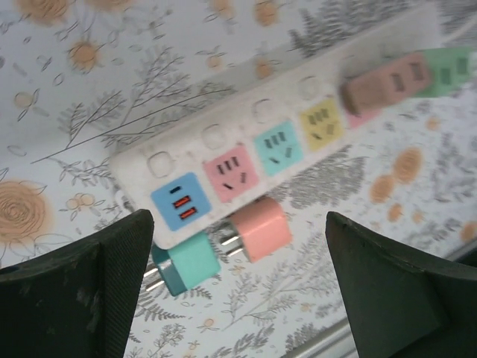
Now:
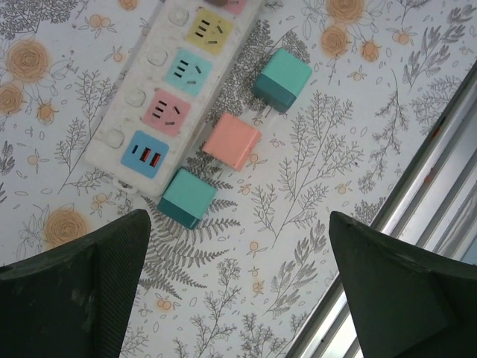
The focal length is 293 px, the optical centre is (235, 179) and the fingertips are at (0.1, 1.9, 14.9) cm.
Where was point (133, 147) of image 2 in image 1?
[174, 186]
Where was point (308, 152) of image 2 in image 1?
[304, 266]
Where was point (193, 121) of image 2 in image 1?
[249, 199]
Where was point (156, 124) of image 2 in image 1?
[215, 178]
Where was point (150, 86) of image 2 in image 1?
[235, 136]
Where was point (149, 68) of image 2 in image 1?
[247, 117]
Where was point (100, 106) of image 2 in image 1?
[157, 98]
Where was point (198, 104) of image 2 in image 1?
[265, 186]
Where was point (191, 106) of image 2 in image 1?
[259, 183]
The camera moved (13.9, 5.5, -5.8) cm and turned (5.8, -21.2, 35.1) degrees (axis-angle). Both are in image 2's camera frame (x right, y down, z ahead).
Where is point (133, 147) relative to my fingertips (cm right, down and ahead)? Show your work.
In image 1: (174, 186)
Lens distortion: small
With the camera's turn undone = (174, 186) rotated by (-5.8, 21.2, -35.1) degrees = (301, 216)
Parallax in x = 301 − 133 = 168 px
Pixels from centre = 301 − 235 = 66 px
Depth = (focal length × move right − pixels from centre × move ahead) ÷ parallax = (293 × 13.9 − 66 × (-5.8)) ÷ 168 = (4072.7 − (-382.8)) ÷ 168 = 4455.5 ÷ 168 = 26.5 cm
Right of the camera = (x − centre x) × depth ÷ focal length = (133 − 235) × 26.5 ÷ 293 = -9.2 cm
Down from the camera = (y − centre y) × depth ÷ focal length = (147 − 179) × 26.5 ÷ 293 = -2.9 cm
From the fingertips = (right, down, depth) − fingertips = (-9.2, -2.9, 26.5) − (0.1, 1.9, 14.9) = (-9.3, -4.8, 11.6) cm
Would closing now pinch that exact spot? no
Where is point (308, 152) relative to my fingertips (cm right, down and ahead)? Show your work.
In image 1: (304, 266)
Lens distortion: small
With the camera's turn undone = (304, 266) rotated by (-5.8, 21.2, -35.1) degrees = (495, 212)
Parallax in x = 495 − 308 = 187 px
Pixels from centre = 495 − 235 = 260 px
Depth = (focal length × move right − pixels from centre × move ahead) ÷ parallax = (293 × 13.9 − 260 × (-5.8)) ÷ 187 = (4072.7 − (-1508)) ÷ 187 = 5580.7 ÷ 187 = 29.8 cm
Right of the camera = (x − centre x) × depth ÷ focal length = (308 − 235) × 29.8 ÷ 293 = 7.4 cm
Down from the camera = (y − centre y) × depth ÷ focal length = (152 − 179) × 29.8 ÷ 293 = -2.7 cm
From the fingertips = (right, down, depth) − fingertips = (7.4, -2.7, 29.8) − (0.1, 1.9, 14.9) = (7.3, -4.6, 14.9) cm
Would closing now pinch that exact spot? no
